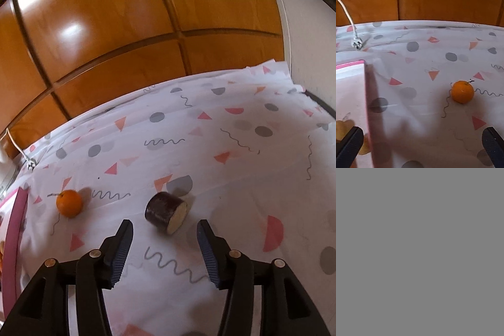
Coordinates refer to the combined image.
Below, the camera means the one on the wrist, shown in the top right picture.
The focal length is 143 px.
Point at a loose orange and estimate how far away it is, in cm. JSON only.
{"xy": [462, 91], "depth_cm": 23.3}
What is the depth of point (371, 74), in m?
0.28
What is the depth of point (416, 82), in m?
0.28
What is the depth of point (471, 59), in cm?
35.3
